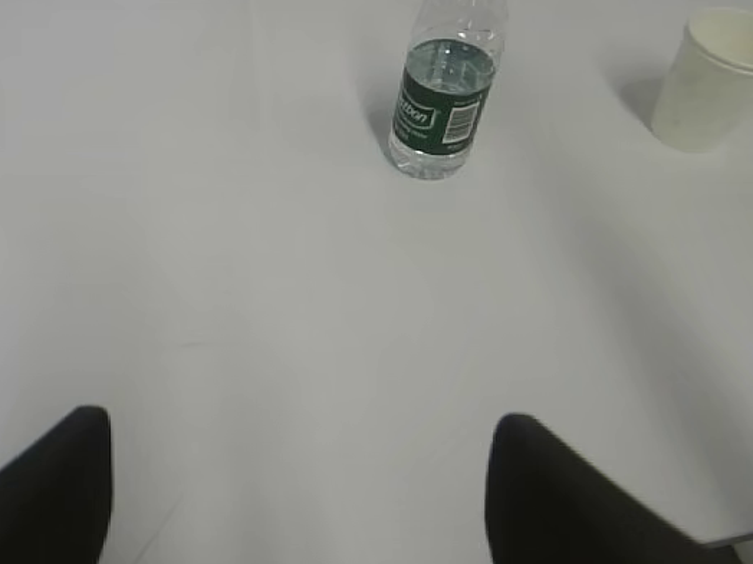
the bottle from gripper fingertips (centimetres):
35.9
